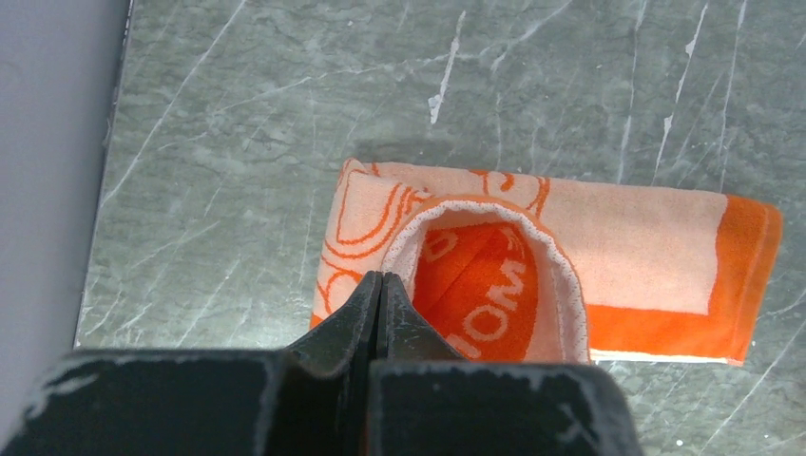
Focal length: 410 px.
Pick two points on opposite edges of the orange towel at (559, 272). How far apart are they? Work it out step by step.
True size: about 43.3 cm
Edges: (323, 250), (762, 291)
Size in pixels = sqrt((762 - 323)^2 + (291 - 250)^2) = 441 px
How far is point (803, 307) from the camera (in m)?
0.428
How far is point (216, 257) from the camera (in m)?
0.384
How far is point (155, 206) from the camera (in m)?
0.375
